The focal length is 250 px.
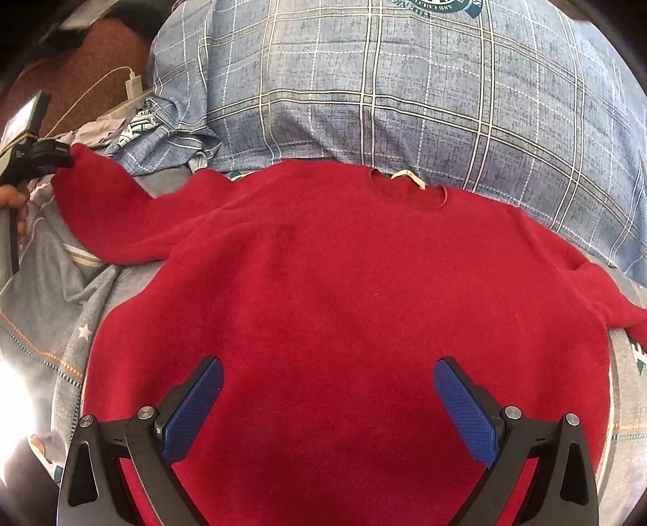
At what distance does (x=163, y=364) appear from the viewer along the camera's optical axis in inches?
4.40

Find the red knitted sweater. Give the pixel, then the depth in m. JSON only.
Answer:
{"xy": [343, 291], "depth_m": 0.157}

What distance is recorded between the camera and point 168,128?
28.2 cm

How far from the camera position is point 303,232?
0.188 meters

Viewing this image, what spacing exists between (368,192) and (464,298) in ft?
0.475

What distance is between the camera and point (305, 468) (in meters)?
0.092

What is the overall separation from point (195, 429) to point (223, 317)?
0.265 ft

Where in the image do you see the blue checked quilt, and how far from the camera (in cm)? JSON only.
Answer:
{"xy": [404, 88], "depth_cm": 22.3}

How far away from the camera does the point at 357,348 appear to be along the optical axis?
0.435ft

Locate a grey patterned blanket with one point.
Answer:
(48, 283)

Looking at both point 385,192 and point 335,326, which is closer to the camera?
point 335,326

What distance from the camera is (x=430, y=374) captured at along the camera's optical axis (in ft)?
0.393

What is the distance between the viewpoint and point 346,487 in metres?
0.085

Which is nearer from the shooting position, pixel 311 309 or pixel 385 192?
pixel 311 309

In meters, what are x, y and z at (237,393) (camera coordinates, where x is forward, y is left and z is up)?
(0.117, 0.046, -0.056)

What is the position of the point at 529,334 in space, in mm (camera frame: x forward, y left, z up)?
(126, -140, -33)

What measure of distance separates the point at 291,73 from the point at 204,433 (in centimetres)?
39.2

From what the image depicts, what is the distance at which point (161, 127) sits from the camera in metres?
0.279

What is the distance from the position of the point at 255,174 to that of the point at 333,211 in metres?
0.130

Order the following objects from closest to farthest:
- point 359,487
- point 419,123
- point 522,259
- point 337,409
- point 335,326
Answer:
point 359,487, point 337,409, point 335,326, point 522,259, point 419,123
